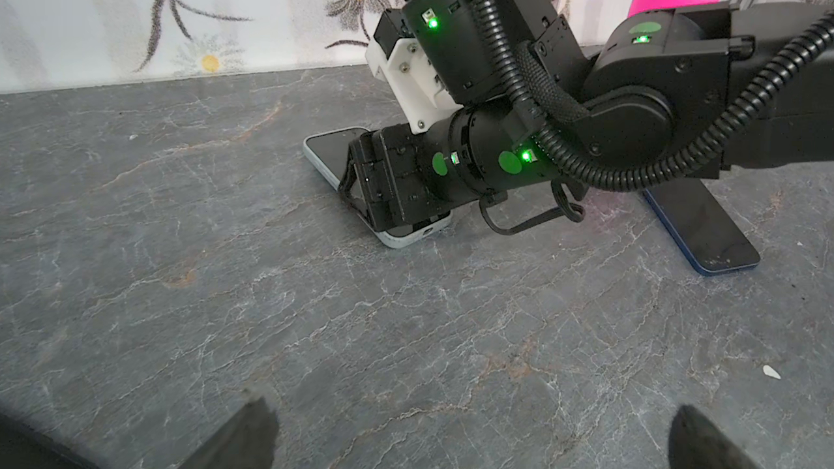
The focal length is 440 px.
- What lateral offset do the fingertips have to make up to be aligned with the dark blue-edged phone at (712, 241), in meters? Round it. Positive means right.
= +0.23
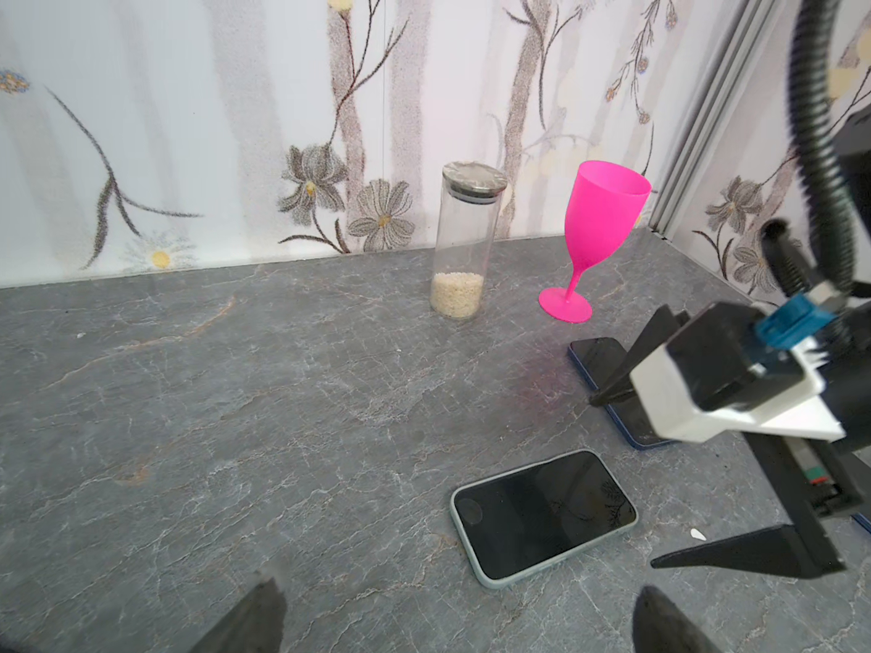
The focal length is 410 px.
- What lateral offset do the fingertips have to make up to be aligned with the blue-edged phone at (599, 356), in meters? Round it. Positive means right.
= +0.17
